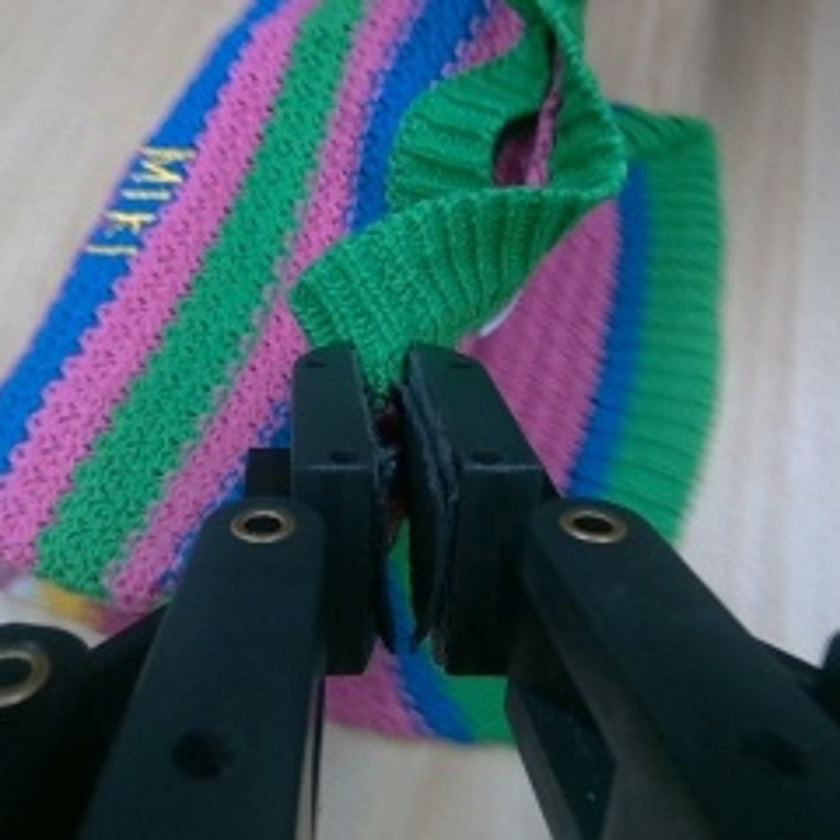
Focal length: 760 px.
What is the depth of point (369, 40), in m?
0.170
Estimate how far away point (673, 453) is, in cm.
15.4
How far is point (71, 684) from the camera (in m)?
0.060
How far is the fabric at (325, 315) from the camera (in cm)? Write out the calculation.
Physical span ≈ 14.4 cm
Endpoints: (47, 315), (715, 315)
Apparent span = 715 - 47 = 668 px
Depth = focal length * physical span / apparent span = 760 * 14.4 / 668 = 16.4 cm
